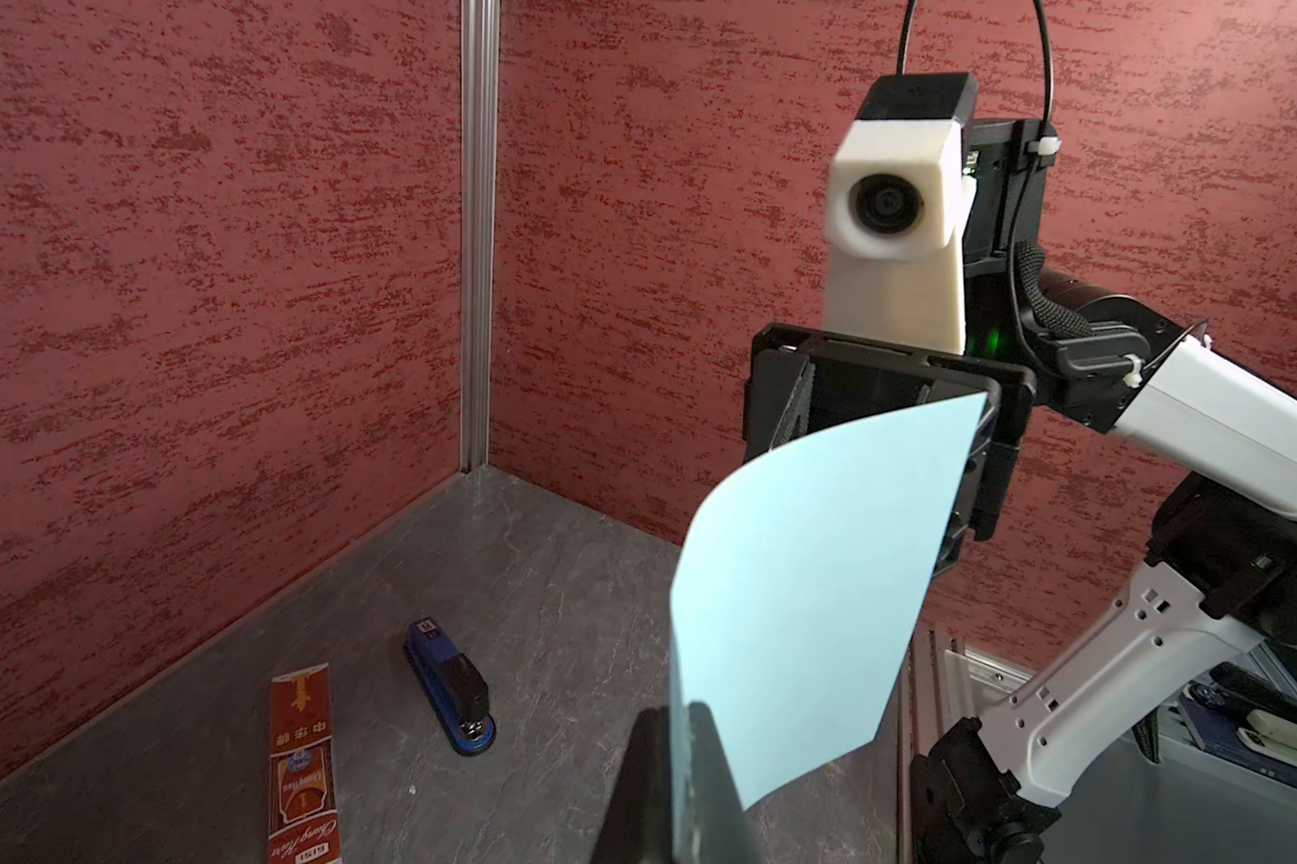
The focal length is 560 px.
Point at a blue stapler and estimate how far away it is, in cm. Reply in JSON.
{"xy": [451, 680], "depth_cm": 54.7}
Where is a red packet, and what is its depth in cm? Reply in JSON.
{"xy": [303, 807], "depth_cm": 46.2}
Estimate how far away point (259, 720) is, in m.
0.529
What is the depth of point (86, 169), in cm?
41.6
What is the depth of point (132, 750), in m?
0.488
